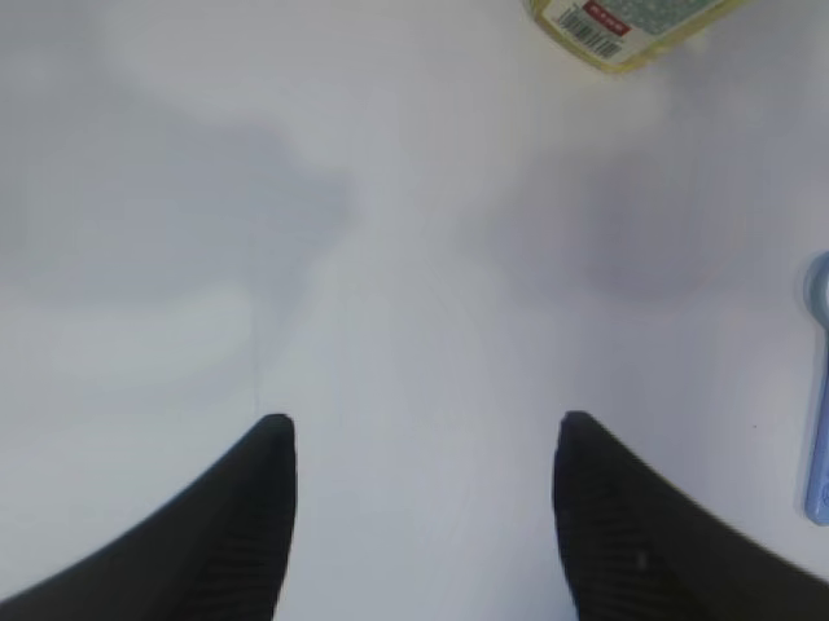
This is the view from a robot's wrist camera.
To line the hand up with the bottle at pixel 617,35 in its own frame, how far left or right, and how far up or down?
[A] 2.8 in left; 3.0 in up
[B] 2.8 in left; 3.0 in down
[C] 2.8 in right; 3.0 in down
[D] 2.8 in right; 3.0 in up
D
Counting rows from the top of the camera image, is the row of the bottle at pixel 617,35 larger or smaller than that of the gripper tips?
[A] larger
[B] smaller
B
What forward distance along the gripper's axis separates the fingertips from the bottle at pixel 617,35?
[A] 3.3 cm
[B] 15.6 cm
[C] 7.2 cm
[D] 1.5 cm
B
